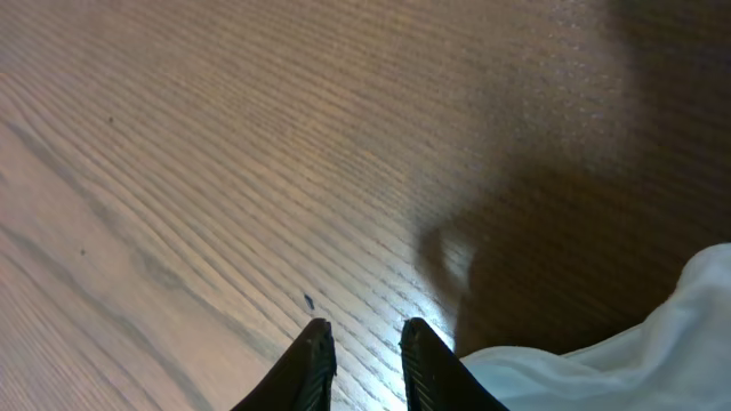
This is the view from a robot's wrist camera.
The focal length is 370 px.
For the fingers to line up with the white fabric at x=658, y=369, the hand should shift 0.080 m to the right.
